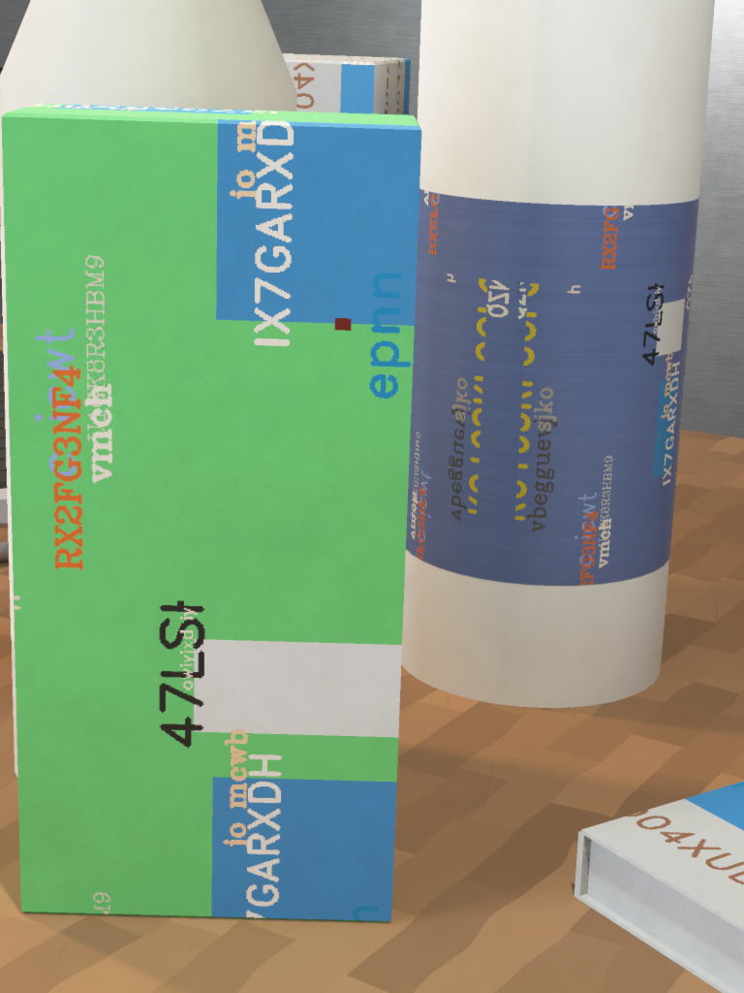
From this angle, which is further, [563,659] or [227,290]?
[563,659]

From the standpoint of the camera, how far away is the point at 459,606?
53.8cm

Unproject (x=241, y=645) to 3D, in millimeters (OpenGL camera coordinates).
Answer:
(-29, -33, -388)

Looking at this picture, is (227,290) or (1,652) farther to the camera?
(1,652)

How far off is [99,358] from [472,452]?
178 mm

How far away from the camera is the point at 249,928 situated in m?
0.40

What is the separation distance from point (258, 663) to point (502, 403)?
0.16 metres

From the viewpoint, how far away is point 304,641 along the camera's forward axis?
0.39m

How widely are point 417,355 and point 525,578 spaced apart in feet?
0.25

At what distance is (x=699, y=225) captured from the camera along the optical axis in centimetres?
277.6

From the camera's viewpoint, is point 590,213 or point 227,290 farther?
point 590,213

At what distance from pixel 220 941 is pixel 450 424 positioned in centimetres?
18.9

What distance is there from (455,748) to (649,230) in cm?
16.1

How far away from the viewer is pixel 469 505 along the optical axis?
52.8cm

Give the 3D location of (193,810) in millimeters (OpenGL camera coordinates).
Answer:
(-41, -72, -399)

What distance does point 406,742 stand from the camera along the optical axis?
0.51m

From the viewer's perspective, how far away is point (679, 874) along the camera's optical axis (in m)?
0.40

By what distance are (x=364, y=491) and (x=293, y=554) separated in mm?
21

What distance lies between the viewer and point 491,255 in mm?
506

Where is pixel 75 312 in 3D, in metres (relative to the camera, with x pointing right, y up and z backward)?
(-0.063, 0.039, -0.368)

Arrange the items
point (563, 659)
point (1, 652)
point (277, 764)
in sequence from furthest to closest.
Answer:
point (1, 652), point (563, 659), point (277, 764)

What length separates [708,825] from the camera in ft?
1.38

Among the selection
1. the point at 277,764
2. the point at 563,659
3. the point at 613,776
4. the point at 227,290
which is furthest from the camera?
the point at 563,659
